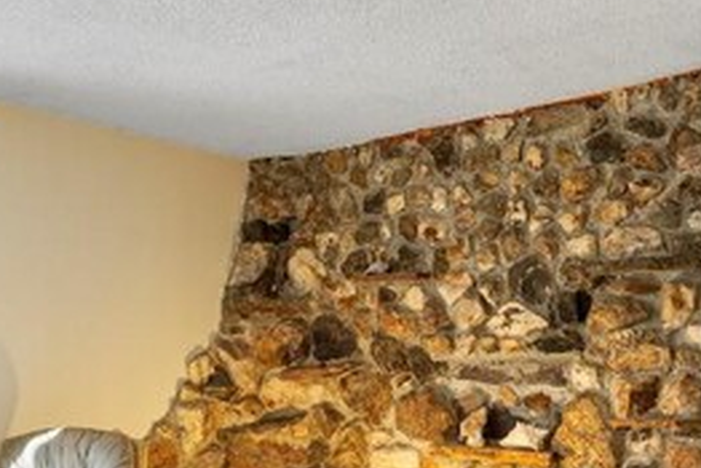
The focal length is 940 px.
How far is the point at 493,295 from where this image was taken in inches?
168

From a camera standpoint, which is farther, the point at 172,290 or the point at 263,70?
the point at 172,290

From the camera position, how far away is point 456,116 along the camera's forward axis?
4346mm

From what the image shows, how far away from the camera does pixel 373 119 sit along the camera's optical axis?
436 cm

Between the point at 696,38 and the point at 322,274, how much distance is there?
205 centimetres

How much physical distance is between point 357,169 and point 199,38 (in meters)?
1.68

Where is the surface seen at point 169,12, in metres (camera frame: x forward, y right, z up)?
(2.98, -0.57, 0.68)

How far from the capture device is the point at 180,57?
3427 millimetres

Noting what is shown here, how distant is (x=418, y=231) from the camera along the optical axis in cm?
452

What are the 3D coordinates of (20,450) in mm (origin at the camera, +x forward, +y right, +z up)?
(3652, -1348, -879)

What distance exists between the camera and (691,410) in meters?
3.68

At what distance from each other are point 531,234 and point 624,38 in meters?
1.01

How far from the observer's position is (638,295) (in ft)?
12.7

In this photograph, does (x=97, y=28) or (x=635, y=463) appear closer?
(x=97, y=28)

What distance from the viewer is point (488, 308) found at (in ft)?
14.0

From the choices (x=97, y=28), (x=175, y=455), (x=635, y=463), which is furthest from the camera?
(x=175, y=455)

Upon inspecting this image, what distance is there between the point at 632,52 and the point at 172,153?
2.25 m

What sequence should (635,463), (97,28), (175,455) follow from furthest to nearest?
1. (175,455)
2. (635,463)
3. (97,28)

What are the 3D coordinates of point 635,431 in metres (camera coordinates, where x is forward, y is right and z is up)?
(3.79, 1.09, -0.78)

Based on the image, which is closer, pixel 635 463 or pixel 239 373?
pixel 635 463

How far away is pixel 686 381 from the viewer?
12.2 feet

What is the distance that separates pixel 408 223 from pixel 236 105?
1025mm

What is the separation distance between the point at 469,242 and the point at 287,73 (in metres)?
1.22
